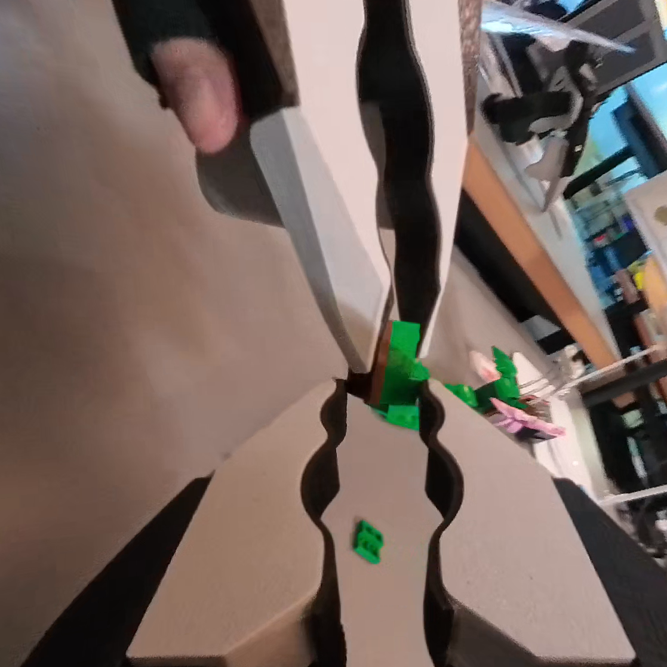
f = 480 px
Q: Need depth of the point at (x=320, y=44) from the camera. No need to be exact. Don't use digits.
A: One hundred eleven millimetres
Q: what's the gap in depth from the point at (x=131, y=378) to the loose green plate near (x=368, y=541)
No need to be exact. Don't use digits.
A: Thirty-eight millimetres
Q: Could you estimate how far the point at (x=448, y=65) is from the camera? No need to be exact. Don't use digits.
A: One hundred forty-four millimetres
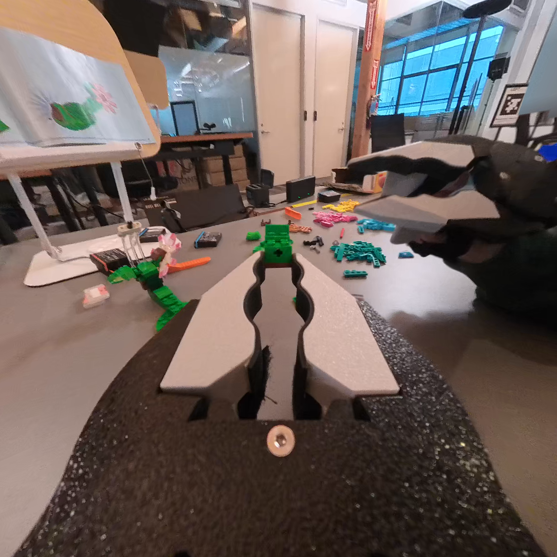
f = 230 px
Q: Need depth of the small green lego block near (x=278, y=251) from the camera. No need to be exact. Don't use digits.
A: One hundred thirty-eight millimetres
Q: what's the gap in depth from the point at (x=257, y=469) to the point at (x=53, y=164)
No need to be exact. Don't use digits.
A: Two hundred eighty-three millimetres
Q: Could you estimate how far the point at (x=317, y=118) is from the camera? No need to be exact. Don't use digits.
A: Four thousand four hundred seventy-eight millimetres
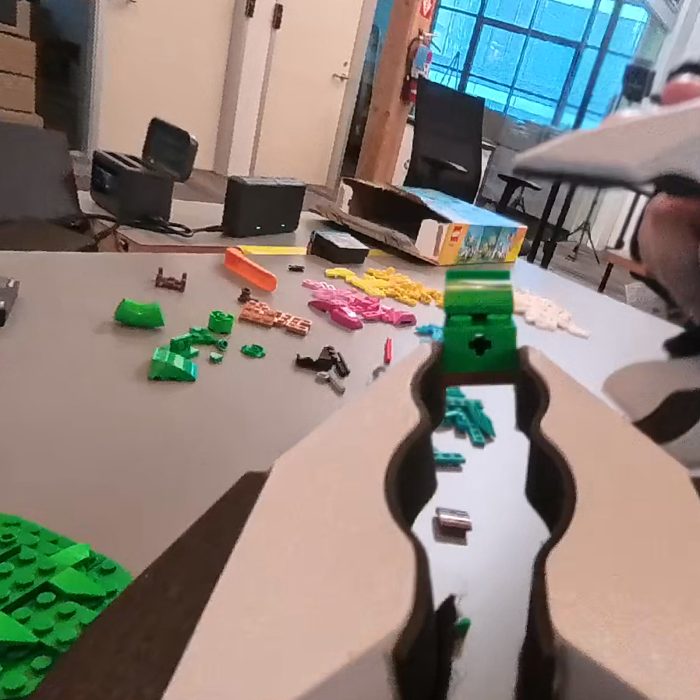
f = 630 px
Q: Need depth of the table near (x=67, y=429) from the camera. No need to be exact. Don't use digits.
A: Three hundred sixteen millimetres
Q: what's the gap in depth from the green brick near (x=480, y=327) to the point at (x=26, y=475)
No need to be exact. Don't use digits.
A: One hundred forty-seven millimetres
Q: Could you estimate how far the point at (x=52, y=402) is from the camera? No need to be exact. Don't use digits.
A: Three hundred thirty-four millimetres
